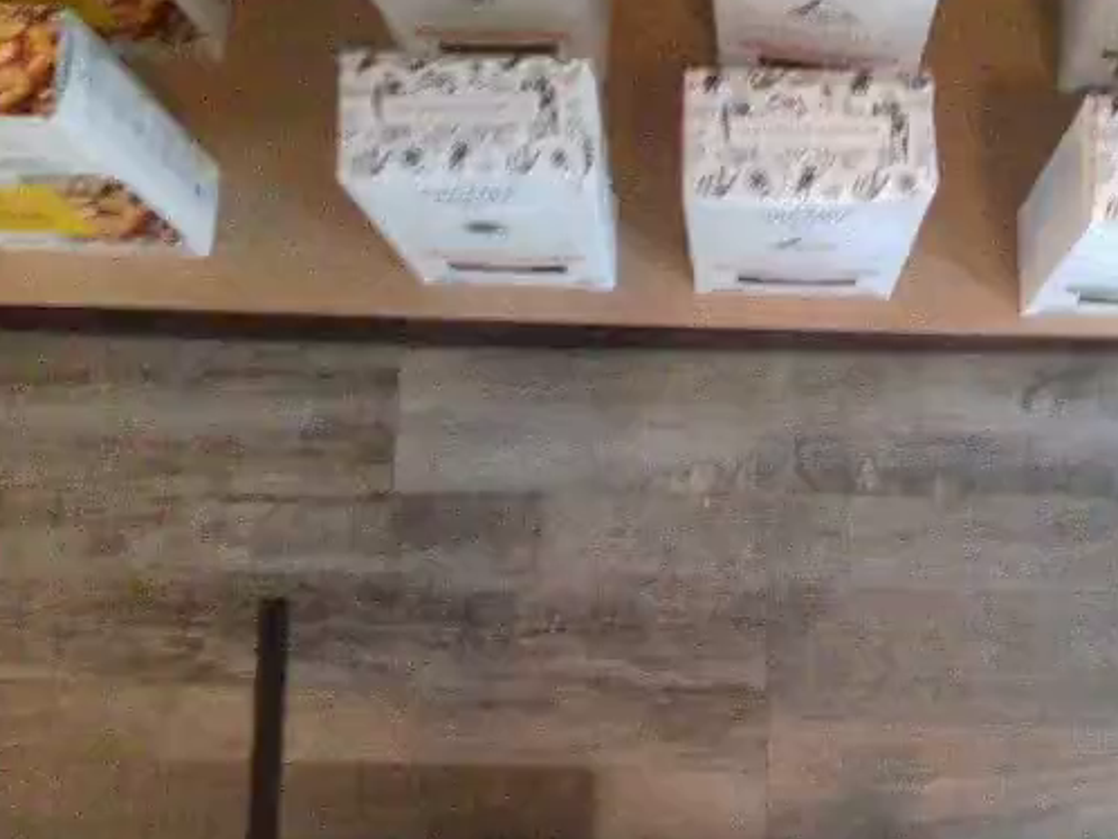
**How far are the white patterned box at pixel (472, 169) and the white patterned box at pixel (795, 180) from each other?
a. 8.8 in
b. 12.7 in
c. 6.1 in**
c

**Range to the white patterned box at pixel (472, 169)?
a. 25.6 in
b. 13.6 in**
a

